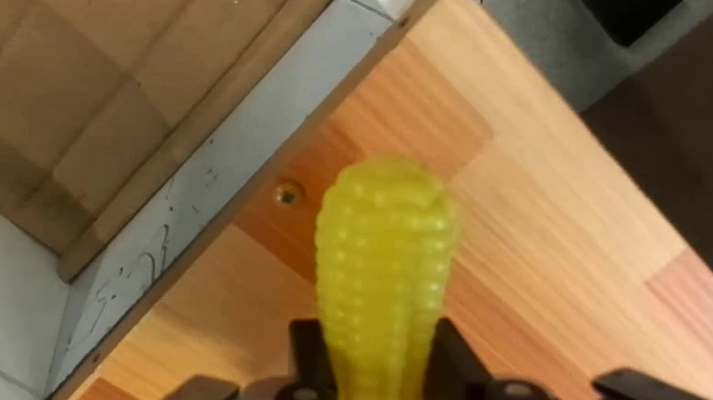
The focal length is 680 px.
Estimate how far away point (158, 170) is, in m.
0.252
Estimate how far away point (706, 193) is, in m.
0.544
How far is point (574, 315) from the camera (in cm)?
19.7
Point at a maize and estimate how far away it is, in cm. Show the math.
Position in the image: (386, 262)
Endpoints: (318, 307), (435, 328)
Size in the image = sqrt((435 - 318)^2 + (328 - 307)^2) = 119 px
Real size: about 2.7 cm
Distance from the camera = focal length * real size / size in the image = 680 * 2.7 / 119 = 15.4 cm
